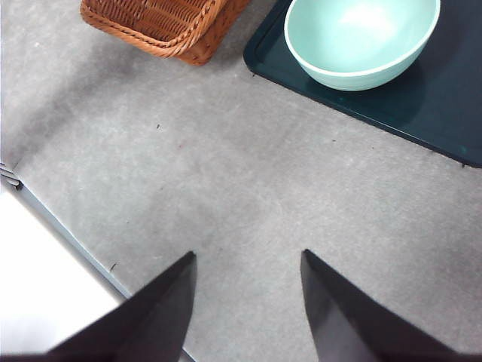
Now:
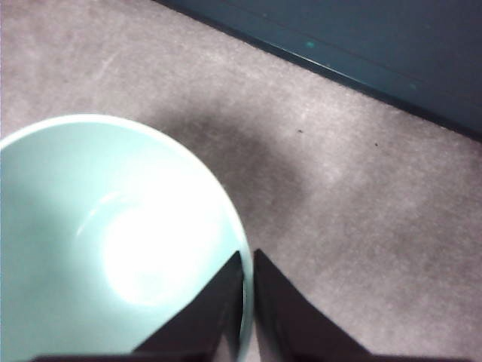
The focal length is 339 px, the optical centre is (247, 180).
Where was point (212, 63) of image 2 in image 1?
[291, 107]
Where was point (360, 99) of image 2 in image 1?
[366, 126]
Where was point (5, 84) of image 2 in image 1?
[184, 113]
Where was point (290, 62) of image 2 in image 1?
[331, 108]
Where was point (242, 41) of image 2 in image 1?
[308, 97]
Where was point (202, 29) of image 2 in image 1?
[288, 91]
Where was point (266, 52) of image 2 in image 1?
[319, 103]
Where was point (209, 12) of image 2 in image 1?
[293, 83]
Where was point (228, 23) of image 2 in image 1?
[302, 88]
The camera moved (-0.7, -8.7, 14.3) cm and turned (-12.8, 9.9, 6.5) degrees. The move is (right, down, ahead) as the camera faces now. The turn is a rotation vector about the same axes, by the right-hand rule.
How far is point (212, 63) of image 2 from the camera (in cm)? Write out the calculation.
Match in image 1: (291, 107)
Lens distortion: small
Without the rotation = (291, 107) rotated by (12.8, -9.9, -6.5) degrees = (219, 21)
Disparity in y = 21 − 63 = -42 px
Pixels from centre = 21 − 180 = -159 px
Depth = (focal length × move down − pixels from centre × move ahead) ÷ disparity = (339 × (-8.7) − (-159) × 14.3) ÷ (-42) = (-2949.3 − (-2273.7)) ÷ (-42) = -675.6 ÷ (-42) = 16.1 cm
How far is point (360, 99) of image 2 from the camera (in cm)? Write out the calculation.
Match in image 1: (366, 126)
Lens distortion: small
Without the rotation = (366, 126) rotated by (12.8, -9.9, -6.5) degrees = (298, 38)
Disparity in x = 298 − 360 = -62 px
Pixels from centre = 298 − 247 = 51 px
Depth = (focal length × move right − pixels from centre × move ahead) ÷ disparity = (339 × (-0.7) − 51 × 14.3) ÷ (-62) = (-237.3 − 729.3) ÷ (-62) = -966.6 ÷ (-62) = 15.6 cm
